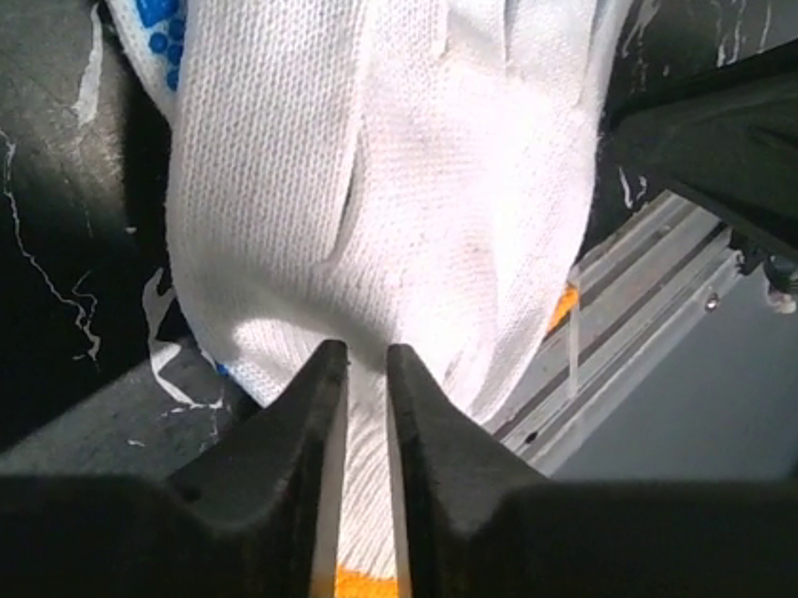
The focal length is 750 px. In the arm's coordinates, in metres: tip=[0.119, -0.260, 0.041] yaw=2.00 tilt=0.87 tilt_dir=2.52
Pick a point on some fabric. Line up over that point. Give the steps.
Fabric: at (386, 48)
Going straight down, the gripper lands at: (275, 306)
Gap right in the image ≈ 0.015 m
Gap up in the image ≈ 0.057 m
Image right, in the arm's axes = (cos(yaw), sin(yaw)) = (cos(2.00), sin(2.00)) = (-0.416, 0.909)
Image up, in the arm's axes = (-sin(yaw), cos(yaw)) = (-0.909, -0.416)
Move = gap right · image right + gap up · image up = 0.015 · (-0.416, 0.909) + 0.057 · (-0.909, -0.416) = (-0.058, -0.010) m
Target = tip + move = (0.119, -0.260) + (-0.058, -0.010) = (0.061, -0.270) m
Distance to move = √((-0.058)² + (-0.010)²) = 0.059 m
Lined up before the move (within 0.02 m)? 0.059 ≥ 0.02, so no
